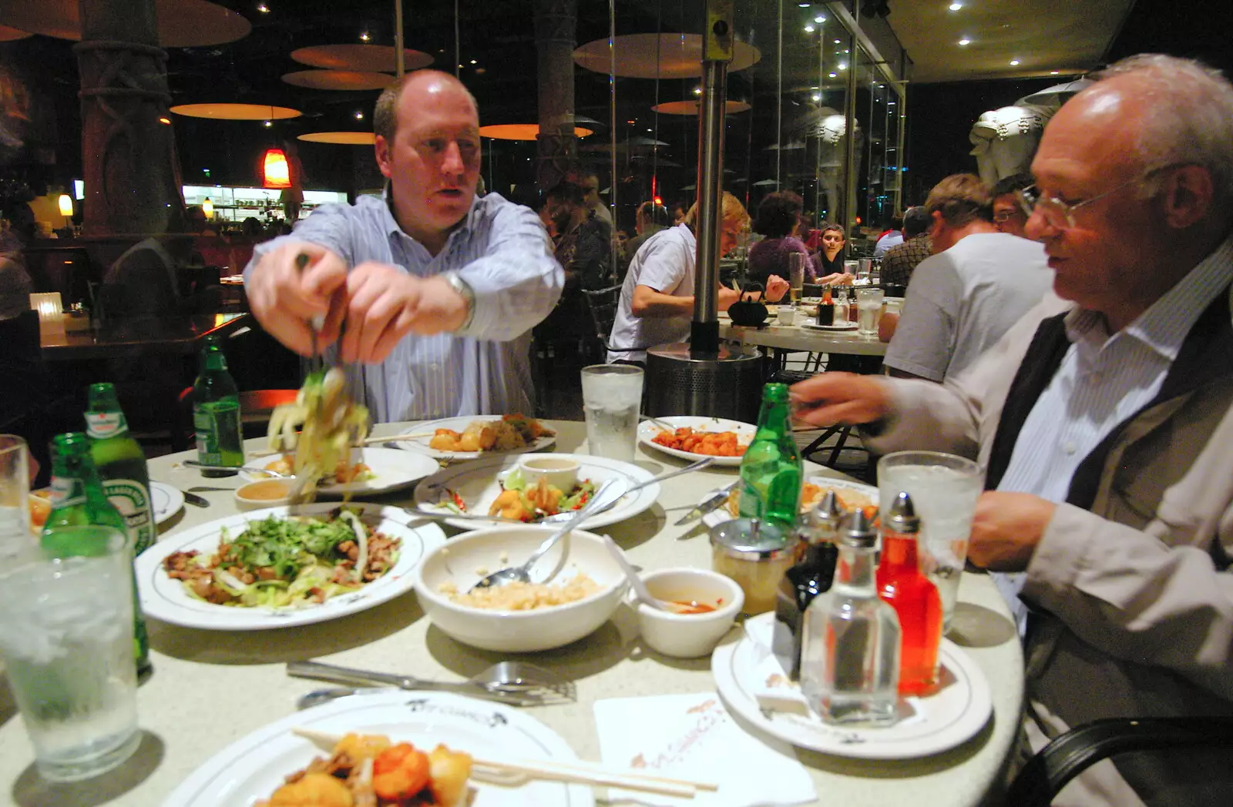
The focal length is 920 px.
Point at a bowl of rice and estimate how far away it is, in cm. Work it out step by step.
Pixel: (519, 605)
Edges: (416, 591), (626, 588)
Size in pixels = sqrt((626 - 416)**2 + (591 - 588)**2) = 210 px
Physical size ~ 16.0 cm
Distance = focal length * physical size / size in pixels = 920 * 16.0 / 210 = 70.1 cm
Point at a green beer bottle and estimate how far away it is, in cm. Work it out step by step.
Pixel: (86, 513)
Edges: (57, 436), (146, 675)
Size in pixels = sqrt((146 - 57)**2 + (675 - 436)**2) = 255 px
Physical size ~ 18.7 cm
Distance = focal length * physical size / size in pixels = 920 * 18.7 / 255 = 67.5 cm
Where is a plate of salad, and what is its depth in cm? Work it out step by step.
Pixel: (283, 567)
Edges: (139, 589), (443, 542)
Size in pixels = sqrt((443 - 139)**2 + (589 - 542)**2) = 308 px
Physical size ~ 25.9 cm
Distance = focal length * physical size / size in pixels = 920 * 25.9 / 308 = 77.4 cm
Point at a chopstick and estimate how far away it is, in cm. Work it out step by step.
Pixel: (558, 771)
Edges: (291, 731), (717, 790)
Size in pixels = sqrt((717 - 291)**2 + (790 - 731)**2) = 430 px
Physical size ~ 24.3 cm
Distance = focal length * physical size / size in pixels = 920 * 24.3 / 430 = 52.0 cm
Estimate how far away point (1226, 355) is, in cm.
83.9
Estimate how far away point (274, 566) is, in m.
0.766
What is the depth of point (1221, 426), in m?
0.825
